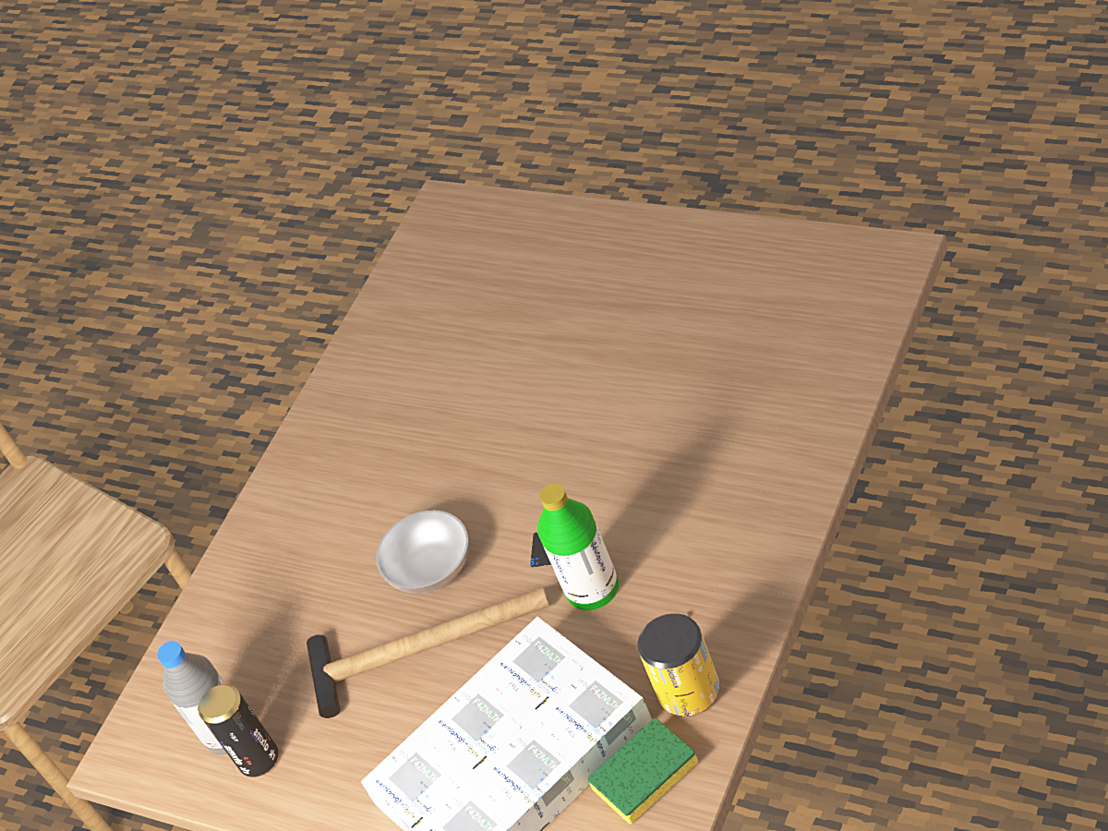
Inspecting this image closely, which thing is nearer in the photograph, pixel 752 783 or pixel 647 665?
pixel 647 665

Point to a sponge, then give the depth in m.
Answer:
(643, 770), 2.256 m

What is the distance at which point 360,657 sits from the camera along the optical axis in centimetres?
246.3

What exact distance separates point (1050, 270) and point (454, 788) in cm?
201.9

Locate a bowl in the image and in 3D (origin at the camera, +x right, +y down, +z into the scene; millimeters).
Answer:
[423, 551], at (-168, 175, 2574)

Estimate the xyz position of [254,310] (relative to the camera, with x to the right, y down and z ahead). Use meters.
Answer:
(-0.652, -0.228, 4.357)

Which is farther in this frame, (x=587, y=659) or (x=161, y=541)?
(x=161, y=541)

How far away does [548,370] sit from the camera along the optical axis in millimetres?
2727

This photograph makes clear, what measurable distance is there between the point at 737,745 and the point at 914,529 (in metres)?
1.34

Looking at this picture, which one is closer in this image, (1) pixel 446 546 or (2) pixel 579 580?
(2) pixel 579 580

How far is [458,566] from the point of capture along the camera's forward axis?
2497mm

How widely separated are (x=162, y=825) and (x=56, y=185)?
189.1 cm

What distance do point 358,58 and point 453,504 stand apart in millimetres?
2458

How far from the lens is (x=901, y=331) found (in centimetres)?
260.7

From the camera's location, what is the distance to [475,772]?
7.469ft

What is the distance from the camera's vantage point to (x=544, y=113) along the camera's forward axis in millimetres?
4530

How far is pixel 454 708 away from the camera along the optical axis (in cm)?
234.1

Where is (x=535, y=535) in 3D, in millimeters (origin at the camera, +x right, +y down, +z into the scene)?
(-23, 152, 2547)

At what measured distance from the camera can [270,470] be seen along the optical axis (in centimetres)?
274.4
